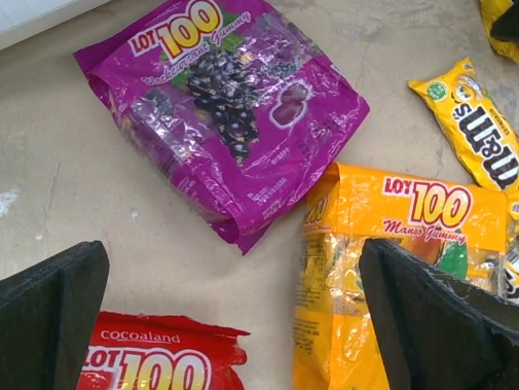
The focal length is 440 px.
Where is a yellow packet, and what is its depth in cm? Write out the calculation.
Pixel: (492, 152)
Edges: (441, 75), (515, 188)
Size in pixels = sqrt((515 - 441)**2 + (188 - 75)**2) = 135 px
Physical size ~ 11.3 cm
Depth = focal length * physical size / size in pixels = 440 * 11.3 / 135 = 36.8 cm
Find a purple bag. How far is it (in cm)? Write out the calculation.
Pixel: (228, 98)
Edges: (148, 14), (310, 185)
Size in pixels = sqrt((310 - 148)**2 + (185 - 14)**2) = 236 px
Physical size ~ 16.1 cm
Depth = focal length * physical size / size in pixels = 440 * 16.1 / 236 = 30.0 cm
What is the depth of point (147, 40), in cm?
29.5
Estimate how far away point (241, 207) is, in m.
0.267
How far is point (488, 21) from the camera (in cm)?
42.1
